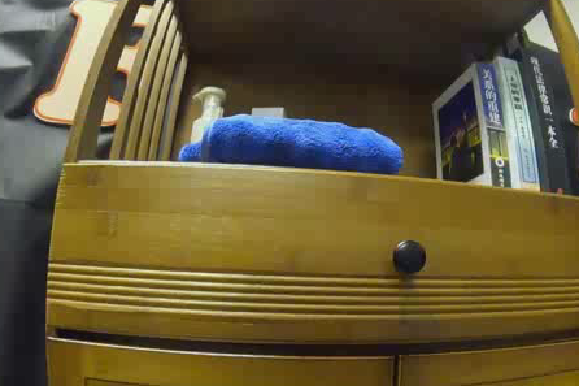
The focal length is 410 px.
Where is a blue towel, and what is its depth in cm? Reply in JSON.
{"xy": [292, 143], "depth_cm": 32.5}
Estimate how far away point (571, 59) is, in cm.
40.1
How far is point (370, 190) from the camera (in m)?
0.301
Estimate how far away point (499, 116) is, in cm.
48.2
